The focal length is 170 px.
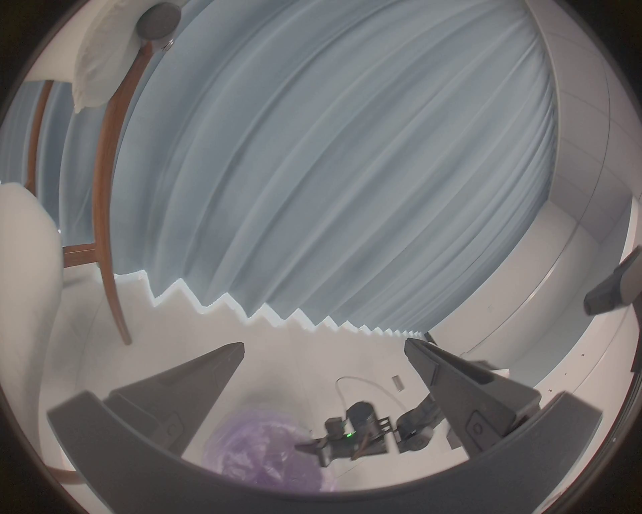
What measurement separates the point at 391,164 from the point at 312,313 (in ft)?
2.624

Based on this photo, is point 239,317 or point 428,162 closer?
point 428,162

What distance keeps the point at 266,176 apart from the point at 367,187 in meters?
0.354

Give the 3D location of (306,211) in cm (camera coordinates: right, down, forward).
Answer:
(-4.3, -14.4, 53.5)

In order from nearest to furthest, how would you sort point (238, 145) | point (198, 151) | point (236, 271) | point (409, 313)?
point (198, 151) → point (238, 145) → point (236, 271) → point (409, 313)

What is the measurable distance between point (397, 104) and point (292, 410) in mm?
1084

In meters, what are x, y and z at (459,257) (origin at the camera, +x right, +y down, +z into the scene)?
(1.000, -0.004, 1.028)

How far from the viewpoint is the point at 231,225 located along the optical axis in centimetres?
47.0

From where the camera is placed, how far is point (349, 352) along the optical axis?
3.229ft

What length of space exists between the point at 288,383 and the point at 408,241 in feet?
2.582

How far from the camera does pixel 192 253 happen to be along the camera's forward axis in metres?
0.540

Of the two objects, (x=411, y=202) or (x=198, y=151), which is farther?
(x=411, y=202)

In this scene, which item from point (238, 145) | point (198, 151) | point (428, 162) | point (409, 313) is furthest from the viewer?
point (409, 313)

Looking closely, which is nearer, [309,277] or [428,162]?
[428,162]

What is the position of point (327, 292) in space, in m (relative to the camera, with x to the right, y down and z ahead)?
(0.041, 0.179, 0.878)

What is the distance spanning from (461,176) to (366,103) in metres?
0.515

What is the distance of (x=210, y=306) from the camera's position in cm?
63.9

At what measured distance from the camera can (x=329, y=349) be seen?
0.910 metres

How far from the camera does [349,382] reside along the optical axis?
2.600ft

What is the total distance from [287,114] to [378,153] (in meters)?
0.263

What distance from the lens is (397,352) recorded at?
134.5cm

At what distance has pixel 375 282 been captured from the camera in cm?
95.2

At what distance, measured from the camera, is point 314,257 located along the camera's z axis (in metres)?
0.695
